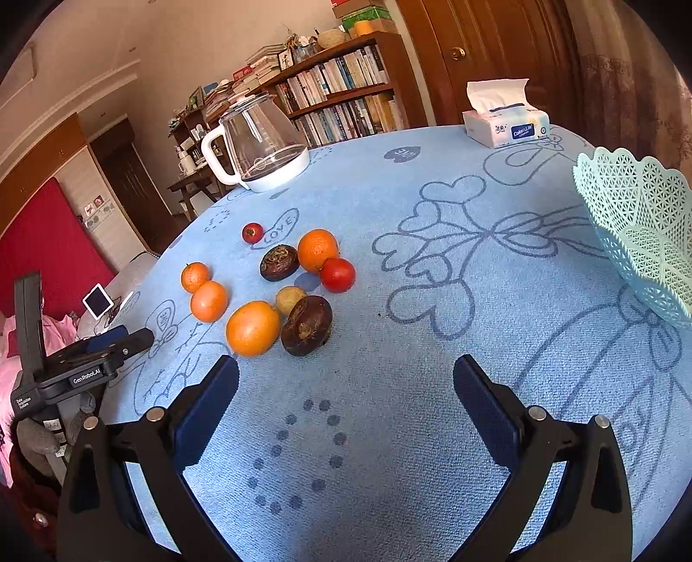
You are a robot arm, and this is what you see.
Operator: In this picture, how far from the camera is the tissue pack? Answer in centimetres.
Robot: Somewhere near 29 cm.
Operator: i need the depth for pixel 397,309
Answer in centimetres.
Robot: About 18 cm from the camera.
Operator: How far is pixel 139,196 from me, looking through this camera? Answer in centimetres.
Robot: The depth is 374 cm.
